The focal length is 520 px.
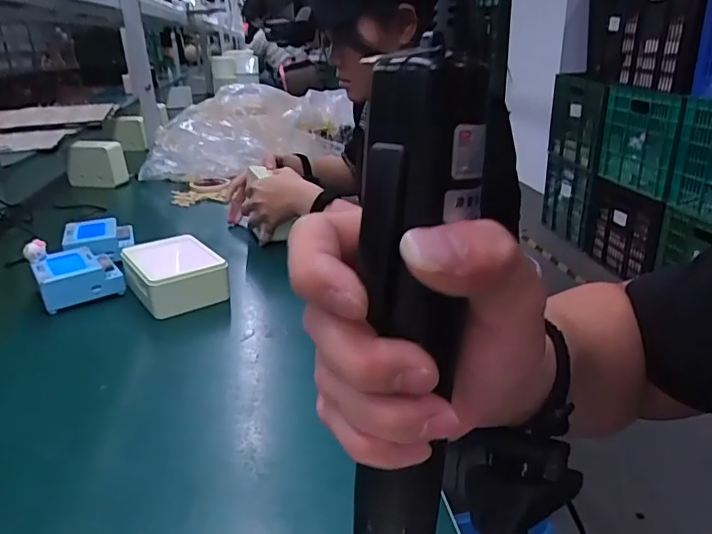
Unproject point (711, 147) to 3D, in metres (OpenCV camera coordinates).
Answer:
(1.139, -0.384, 1.680)

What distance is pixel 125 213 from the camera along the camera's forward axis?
4.183ft

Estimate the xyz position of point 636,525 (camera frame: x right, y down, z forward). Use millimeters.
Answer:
(633, 584, 1181)

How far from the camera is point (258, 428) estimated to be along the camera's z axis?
0.470 m

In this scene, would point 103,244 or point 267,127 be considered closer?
point 103,244

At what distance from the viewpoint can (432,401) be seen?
0.176 meters

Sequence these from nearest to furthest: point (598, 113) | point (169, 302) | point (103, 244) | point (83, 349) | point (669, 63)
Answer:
point (83, 349), point (169, 302), point (103, 244), point (669, 63), point (598, 113)

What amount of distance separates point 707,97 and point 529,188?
3.313 ft

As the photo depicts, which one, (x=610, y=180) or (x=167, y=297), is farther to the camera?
(x=610, y=180)

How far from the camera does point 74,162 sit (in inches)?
50.05

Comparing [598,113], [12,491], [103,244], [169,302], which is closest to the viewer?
[12,491]

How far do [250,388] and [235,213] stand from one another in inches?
19.56

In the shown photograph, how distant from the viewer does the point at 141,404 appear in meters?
0.506

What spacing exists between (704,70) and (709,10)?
16.9 centimetres

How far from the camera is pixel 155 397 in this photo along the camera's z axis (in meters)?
0.521

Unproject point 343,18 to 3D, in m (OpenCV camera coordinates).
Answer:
(-0.018, -0.358, 0.753)

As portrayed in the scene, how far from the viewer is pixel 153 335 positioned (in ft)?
2.063

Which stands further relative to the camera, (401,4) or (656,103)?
(656,103)

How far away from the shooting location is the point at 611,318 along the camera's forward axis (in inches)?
13.50

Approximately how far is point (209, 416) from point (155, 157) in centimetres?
91.7

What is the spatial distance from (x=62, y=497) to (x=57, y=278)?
1.129 ft

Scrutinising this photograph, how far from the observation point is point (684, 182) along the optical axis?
5.983ft

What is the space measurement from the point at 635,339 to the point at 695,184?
175.7cm
